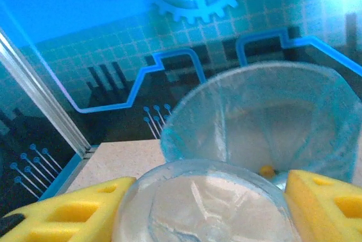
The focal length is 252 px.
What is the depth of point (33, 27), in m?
0.69
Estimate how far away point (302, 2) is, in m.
0.50
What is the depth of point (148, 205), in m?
0.07
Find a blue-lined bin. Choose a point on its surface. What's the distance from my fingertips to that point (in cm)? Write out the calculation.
Where the fingertips would meet: at (210, 186), depth ~ 9.3 cm
Blue-lined bin: at (263, 109), depth ~ 48.6 cm
Forward = object depth - fingertip depth = 48.6 - 9.3 = 39.3 cm
Right of the fingertips ~ 10.9 cm
Down from the fingertips ~ -0.2 cm
Total distance = sqrt(forward**2 + right**2 + down**2) = sqrt(39.3**2 + 10.9**2 + (-0.2)**2) = 40.8 cm
